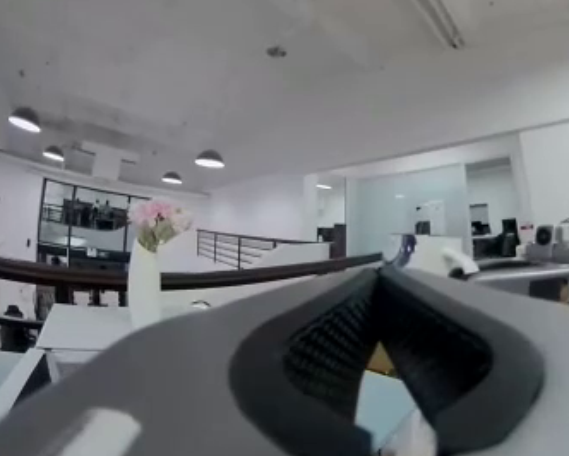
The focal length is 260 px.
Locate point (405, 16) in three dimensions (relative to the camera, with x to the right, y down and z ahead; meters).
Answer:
(1.259, -2.382, 2.044)

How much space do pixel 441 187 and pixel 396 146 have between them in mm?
1916

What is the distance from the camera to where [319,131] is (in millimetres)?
4065

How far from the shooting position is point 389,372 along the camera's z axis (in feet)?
2.964

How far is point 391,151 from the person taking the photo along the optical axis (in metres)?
3.054

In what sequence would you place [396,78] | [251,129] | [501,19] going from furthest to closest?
[251,129] > [396,78] > [501,19]

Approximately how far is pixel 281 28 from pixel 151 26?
1914mm

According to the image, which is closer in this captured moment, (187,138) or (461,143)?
(461,143)

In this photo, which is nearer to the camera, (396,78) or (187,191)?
(396,78)

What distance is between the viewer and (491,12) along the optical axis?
4.971ft

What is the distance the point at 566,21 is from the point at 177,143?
804.3cm

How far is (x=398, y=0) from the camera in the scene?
184.6 centimetres

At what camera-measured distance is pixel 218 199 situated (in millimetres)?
7612

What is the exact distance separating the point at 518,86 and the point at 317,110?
313.3 cm

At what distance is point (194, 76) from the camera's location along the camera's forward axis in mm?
4079

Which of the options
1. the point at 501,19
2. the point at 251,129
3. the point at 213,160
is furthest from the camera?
the point at 251,129

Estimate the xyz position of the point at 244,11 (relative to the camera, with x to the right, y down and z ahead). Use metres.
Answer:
(-0.662, -2.455, 2.444)

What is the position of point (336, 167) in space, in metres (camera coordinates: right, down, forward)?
(0.783, -0.922, 3.889)

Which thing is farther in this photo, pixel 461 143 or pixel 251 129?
pixel 251 129

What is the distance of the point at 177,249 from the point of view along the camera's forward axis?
790.8 centimetres

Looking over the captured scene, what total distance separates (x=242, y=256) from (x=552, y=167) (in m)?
6.221

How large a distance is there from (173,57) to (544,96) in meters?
5.127

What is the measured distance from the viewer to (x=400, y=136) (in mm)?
2925
